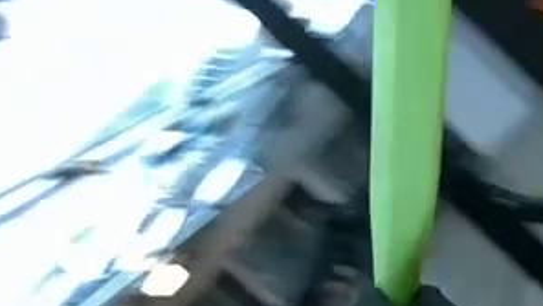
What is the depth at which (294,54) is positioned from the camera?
2.250ft

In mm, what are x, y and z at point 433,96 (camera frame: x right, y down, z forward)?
(26, -9, 94)

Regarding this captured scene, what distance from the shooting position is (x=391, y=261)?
96mm

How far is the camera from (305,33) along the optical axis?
681 millimetres

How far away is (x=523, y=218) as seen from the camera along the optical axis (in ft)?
2.053

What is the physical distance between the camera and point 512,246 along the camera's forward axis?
0.640 meters

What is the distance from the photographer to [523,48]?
14.789ft

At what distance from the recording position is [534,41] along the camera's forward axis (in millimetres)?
4420

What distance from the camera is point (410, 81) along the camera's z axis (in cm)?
9.4

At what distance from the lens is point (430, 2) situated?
0.094 m
